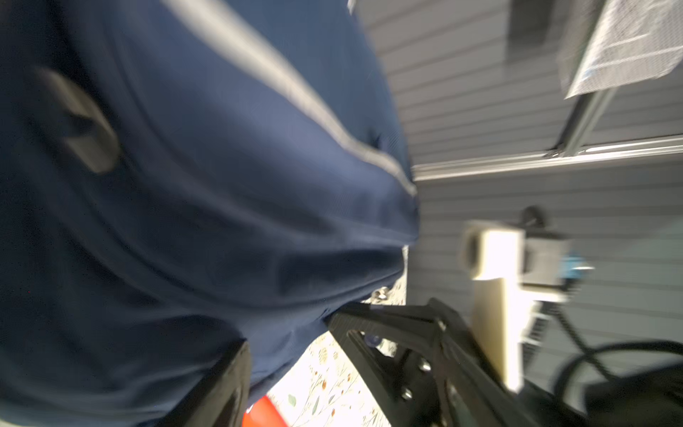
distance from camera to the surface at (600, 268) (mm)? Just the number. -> 591
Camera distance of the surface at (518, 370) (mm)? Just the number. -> 134
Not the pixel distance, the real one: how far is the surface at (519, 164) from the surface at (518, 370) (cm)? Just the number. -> 78
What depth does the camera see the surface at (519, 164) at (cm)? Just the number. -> 74
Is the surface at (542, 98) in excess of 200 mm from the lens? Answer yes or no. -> yes
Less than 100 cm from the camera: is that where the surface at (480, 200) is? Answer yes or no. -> yes
